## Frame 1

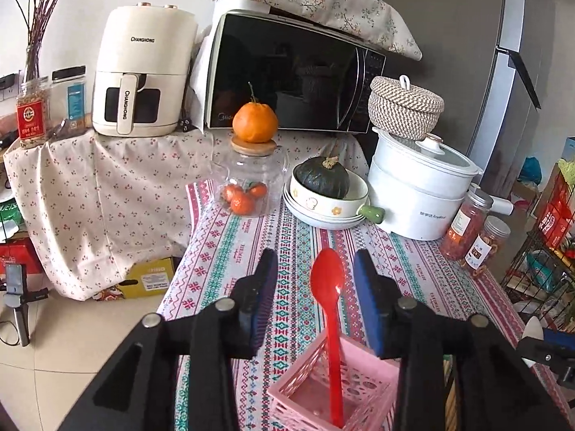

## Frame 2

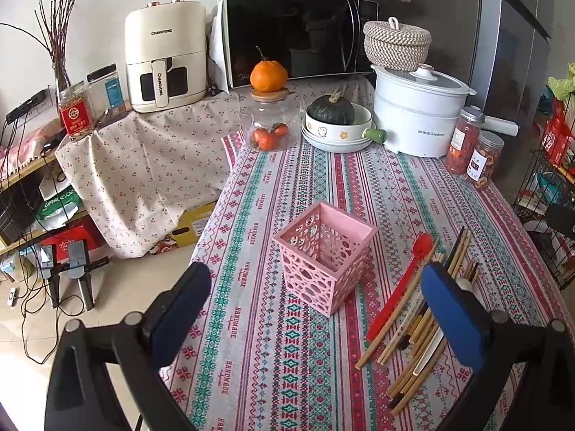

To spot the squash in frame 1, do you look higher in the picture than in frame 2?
No.
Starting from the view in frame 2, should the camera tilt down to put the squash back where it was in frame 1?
No.
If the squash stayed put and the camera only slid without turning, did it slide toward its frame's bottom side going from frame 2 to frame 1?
No.
